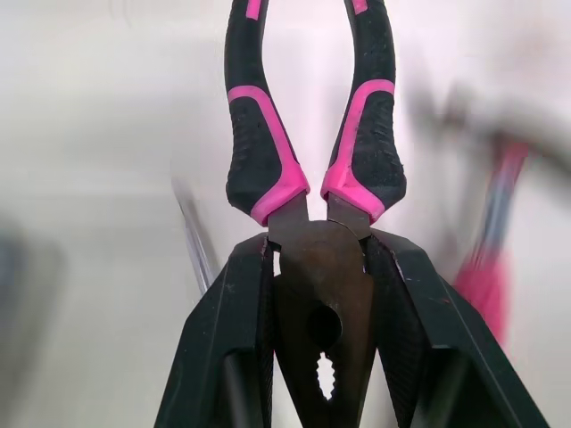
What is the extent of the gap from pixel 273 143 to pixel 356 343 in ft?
0.183

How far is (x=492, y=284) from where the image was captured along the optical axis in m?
0.152

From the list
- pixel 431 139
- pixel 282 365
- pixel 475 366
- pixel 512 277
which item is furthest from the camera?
pixel 431 139

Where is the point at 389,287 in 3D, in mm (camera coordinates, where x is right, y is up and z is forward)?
(21, -15, 72)

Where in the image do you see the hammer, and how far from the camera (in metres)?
[489, 283], 0.152 metres

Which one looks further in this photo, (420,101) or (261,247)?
(420,101)

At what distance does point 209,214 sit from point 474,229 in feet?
0.415

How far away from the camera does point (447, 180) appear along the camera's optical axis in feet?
0.585

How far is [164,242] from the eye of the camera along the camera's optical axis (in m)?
0.163

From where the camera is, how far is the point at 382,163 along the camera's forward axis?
94 millimetres

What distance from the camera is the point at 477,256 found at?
0.159m

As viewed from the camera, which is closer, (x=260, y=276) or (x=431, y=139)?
(x=260, y=276)

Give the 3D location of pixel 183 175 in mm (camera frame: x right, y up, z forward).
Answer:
(-52, 20, 182)

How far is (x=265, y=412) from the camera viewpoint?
66mm

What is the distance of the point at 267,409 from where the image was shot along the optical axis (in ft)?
0.220

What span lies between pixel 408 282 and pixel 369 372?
0.026 m

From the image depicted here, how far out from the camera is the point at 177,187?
178mm

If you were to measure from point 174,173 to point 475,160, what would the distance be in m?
0.158
